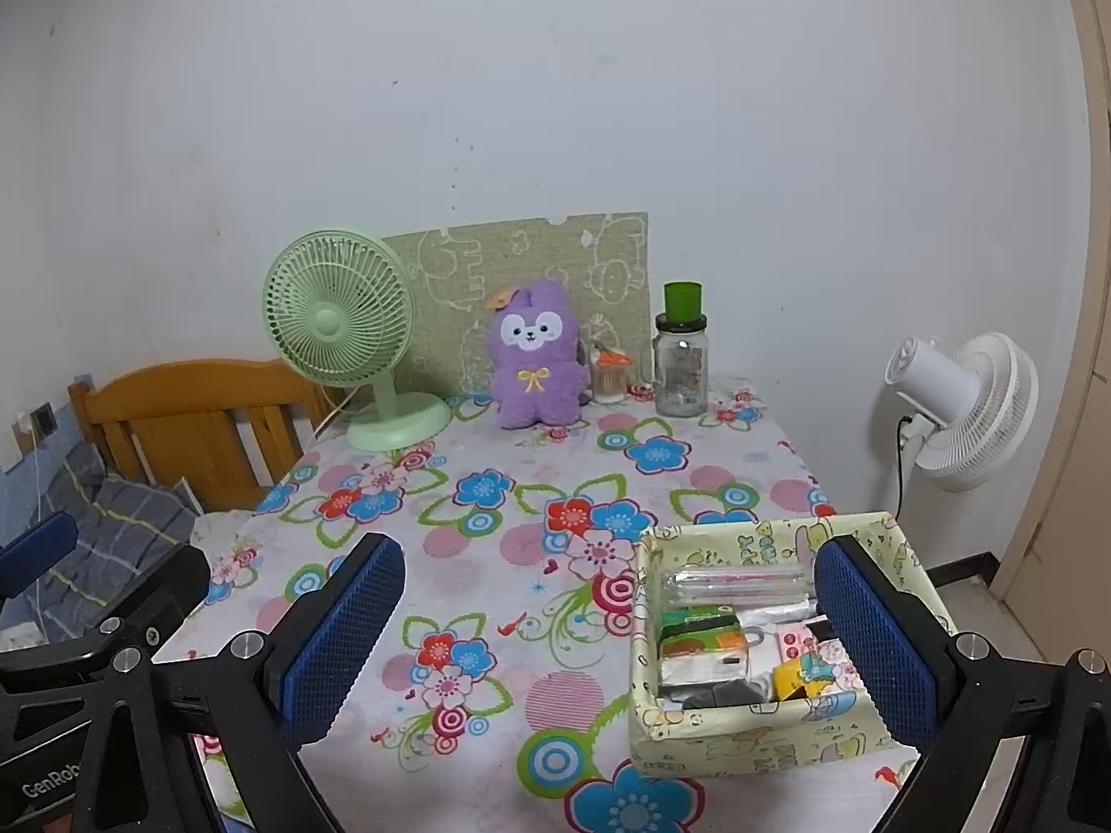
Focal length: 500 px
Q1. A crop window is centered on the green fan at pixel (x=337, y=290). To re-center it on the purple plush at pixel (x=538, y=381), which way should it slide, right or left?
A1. right

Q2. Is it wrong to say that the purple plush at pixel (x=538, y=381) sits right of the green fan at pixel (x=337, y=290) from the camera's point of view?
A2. no

